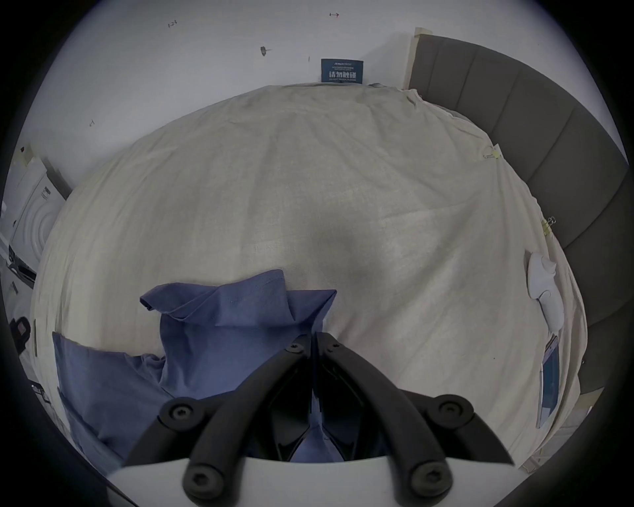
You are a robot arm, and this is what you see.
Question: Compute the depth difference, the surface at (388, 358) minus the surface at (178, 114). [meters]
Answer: About -0.404 m

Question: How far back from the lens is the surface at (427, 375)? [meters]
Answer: About 0.122 m

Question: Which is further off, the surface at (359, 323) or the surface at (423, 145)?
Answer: The surface at (423, 145)

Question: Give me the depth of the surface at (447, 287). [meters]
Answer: About 0.154 m

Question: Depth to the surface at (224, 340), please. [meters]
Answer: About 0.138 m

